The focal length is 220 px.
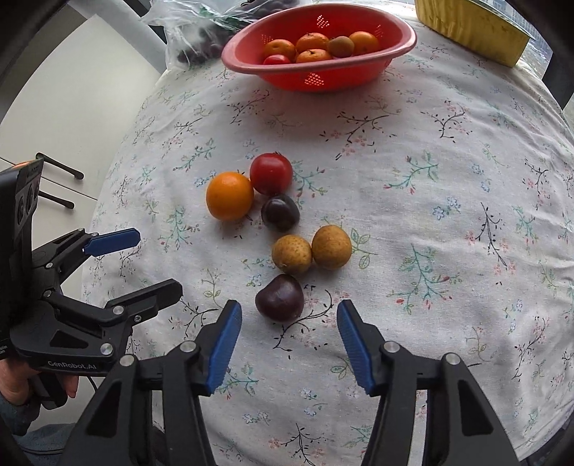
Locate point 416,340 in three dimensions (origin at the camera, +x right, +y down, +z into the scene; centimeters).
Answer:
(8.3, 5.9, 11.6)

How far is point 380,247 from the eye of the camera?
0.447 ft

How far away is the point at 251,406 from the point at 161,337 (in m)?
0.105

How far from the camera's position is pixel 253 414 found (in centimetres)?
13.8

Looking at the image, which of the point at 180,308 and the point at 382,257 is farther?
the point at 180,308

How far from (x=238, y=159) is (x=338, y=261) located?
128 mm

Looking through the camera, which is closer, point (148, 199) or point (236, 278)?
point (236, 278)

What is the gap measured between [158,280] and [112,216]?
0.474 ft

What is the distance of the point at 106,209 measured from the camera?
0.238 meters

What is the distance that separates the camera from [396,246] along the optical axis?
13.2 centimetres

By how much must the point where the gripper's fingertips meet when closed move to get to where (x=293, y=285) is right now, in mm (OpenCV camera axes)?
(2, -14, 1)

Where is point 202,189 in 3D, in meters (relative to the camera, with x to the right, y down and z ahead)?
(-0.078, -0.055, 0.185)

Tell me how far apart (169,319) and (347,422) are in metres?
0.173

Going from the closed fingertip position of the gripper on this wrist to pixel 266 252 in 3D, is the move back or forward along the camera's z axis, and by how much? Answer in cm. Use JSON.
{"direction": "forward", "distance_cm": 2.9}

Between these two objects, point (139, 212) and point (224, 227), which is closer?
point (224, 227)

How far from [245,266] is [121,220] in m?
0.196

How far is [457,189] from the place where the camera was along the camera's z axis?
12.3 centimetres

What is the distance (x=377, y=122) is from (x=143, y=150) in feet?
0.963

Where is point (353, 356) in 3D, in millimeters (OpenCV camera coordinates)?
(29, 47, 86)

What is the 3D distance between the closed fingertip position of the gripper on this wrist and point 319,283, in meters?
0.028

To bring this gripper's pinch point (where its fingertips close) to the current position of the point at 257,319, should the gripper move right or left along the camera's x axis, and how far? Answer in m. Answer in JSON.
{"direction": "left", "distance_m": 0.022}

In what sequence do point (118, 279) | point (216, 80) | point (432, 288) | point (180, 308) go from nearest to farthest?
point (432, 288)
point (180, 308)
point (118, 279)
point (216, 80)

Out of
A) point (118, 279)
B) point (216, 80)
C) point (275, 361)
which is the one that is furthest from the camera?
point (216, 80)

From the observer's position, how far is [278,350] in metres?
0.142

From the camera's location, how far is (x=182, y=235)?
0.179m

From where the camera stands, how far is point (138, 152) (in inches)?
9.51

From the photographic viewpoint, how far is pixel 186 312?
167 millimetres
